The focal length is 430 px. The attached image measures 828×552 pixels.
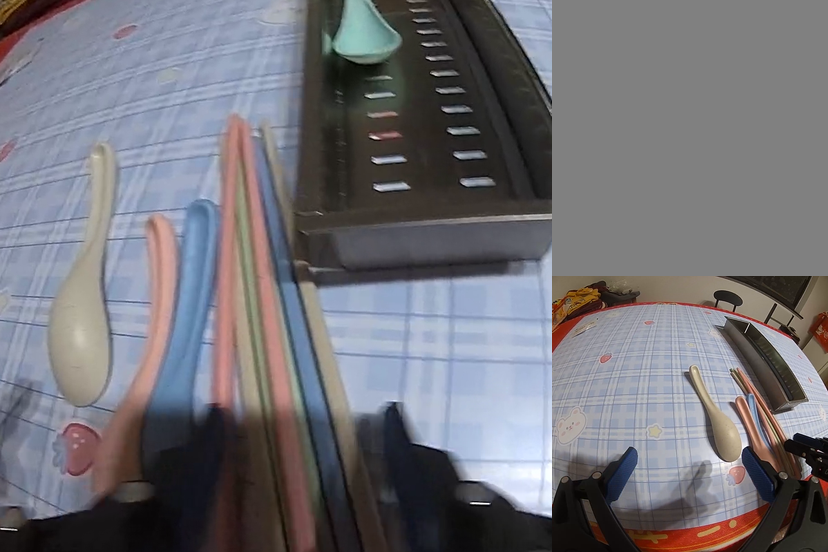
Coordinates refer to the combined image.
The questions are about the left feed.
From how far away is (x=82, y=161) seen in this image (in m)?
0.257

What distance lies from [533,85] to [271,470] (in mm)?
173

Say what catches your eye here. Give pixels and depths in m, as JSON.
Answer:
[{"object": "chopsticks", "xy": [277, 328], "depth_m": 0.151}]

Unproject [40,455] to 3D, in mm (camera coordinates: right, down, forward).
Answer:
(-113, 82, 166)

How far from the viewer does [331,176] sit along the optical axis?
15.4cm

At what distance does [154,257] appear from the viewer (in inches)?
7.28

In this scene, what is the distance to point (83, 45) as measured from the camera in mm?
375

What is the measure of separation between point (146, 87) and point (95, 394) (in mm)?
218

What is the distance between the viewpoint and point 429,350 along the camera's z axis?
139mm

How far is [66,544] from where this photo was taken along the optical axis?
6.5cm

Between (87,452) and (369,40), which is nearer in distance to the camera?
(87,452)

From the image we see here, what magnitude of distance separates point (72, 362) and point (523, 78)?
228 mm

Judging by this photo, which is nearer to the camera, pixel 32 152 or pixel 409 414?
pixel 409 414

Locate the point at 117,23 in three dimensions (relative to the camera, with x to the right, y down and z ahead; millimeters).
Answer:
(-173, -271, 375)

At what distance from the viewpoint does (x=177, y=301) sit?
0.174 meters

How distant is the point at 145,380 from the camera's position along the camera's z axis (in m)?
0.162

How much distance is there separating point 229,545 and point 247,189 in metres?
0.145

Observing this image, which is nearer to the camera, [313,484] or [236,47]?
[313,484]
